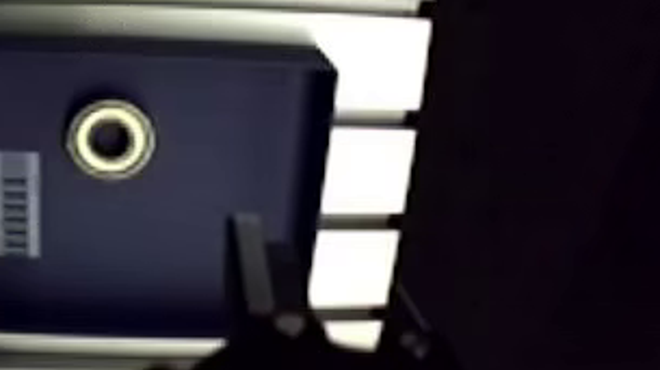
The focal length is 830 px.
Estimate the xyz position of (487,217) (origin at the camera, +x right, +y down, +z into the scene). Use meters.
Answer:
(0.282, 0.058, 1.460)

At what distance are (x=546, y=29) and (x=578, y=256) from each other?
45.9cm

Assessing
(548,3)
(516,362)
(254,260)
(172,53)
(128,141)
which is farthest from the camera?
(516,362)

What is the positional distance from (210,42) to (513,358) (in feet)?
4.628

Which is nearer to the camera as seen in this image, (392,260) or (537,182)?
(392,260)

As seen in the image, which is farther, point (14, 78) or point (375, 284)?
point (375, 284)

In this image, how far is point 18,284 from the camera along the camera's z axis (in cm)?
35.0

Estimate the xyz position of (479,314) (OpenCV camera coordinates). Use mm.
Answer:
(287, 244, 1546)

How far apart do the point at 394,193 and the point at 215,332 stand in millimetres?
103

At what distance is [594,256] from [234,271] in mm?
1515

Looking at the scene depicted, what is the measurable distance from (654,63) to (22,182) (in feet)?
4.307

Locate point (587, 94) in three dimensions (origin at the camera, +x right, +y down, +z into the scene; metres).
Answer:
(0.456, -0.152, 1.403)

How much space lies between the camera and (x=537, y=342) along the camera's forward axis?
1612 millimetres

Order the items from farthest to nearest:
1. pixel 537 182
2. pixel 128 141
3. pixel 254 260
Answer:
pixel 537 182, pixel 128 141, pixel 254 260

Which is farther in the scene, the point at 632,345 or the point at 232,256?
the point at 632,345

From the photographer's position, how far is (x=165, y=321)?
0.370m

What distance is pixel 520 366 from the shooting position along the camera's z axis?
1.629m

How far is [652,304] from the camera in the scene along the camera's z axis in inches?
65.19

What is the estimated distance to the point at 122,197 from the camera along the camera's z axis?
34.5 cm

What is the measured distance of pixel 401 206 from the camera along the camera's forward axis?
0.382 metres

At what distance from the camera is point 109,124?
1.078ft

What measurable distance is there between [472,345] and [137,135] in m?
1.337

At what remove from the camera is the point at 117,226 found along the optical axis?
1.148 ft
